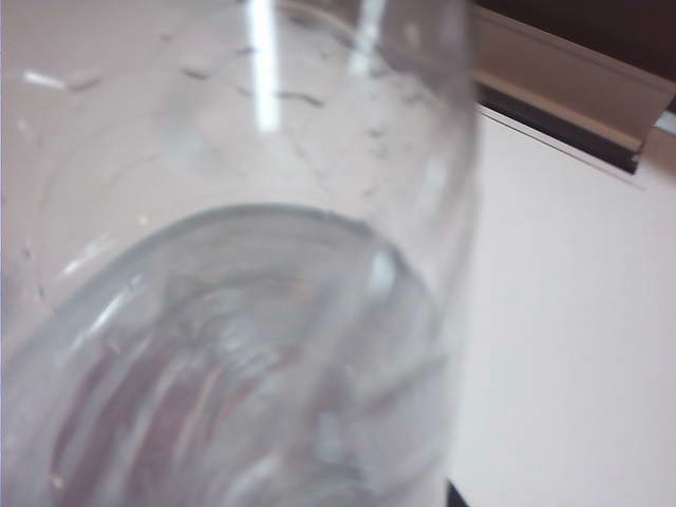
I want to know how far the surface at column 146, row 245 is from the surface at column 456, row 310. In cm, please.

16 cm

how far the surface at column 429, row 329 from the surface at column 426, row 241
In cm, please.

7 cm

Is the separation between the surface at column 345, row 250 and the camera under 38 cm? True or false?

True

